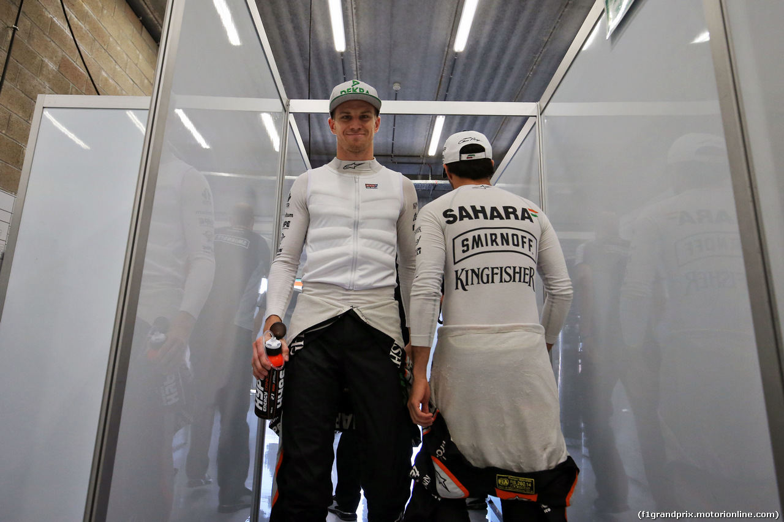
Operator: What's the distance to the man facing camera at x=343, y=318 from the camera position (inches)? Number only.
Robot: 69.8
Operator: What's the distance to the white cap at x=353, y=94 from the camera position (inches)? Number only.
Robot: 77.9
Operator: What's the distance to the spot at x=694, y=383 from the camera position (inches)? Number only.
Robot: 54.6
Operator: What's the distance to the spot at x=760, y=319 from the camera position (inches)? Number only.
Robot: 45.8
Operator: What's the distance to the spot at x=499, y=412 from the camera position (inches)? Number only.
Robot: 63.1
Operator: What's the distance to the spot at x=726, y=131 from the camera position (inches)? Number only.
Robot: 49.3
